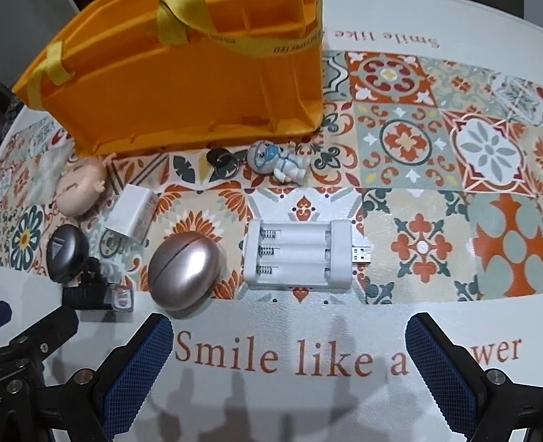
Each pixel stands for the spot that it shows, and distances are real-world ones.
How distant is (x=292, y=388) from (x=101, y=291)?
0.164 metres

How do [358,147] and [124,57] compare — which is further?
[358,147]

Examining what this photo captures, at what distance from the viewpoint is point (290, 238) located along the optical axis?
20.7 centimetres

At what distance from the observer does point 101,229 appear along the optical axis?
25.6cm

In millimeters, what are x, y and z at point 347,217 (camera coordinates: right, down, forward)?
(58, -3, 215)

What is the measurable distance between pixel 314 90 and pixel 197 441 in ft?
1.004

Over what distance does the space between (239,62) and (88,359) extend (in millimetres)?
282

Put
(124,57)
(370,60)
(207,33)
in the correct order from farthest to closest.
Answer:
1. (370,60)
2. (124,57)
3. (207,33)

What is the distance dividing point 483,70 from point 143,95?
15.85 inches

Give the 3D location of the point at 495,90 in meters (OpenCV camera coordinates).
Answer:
(0.273, -0.168, 0.246)

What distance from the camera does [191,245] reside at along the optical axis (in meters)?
0.197

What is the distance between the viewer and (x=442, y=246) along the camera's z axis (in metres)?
0.192

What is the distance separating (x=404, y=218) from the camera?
0.206 m

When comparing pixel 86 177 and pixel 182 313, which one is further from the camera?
pixel 86 177

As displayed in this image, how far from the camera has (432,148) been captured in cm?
22.6

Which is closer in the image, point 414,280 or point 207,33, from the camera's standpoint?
point 207,33

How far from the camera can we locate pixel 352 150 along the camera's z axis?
9.36 inches

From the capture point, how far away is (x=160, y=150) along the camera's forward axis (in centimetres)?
28.1

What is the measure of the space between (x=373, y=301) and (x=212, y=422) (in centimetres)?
15.0

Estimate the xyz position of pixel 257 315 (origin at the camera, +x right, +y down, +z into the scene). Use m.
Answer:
(-0.010, 0.067, 0.198)

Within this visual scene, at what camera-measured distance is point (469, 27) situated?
311mm

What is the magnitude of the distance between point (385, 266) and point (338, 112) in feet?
0.503

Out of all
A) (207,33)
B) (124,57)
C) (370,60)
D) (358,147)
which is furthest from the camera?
(370,60)
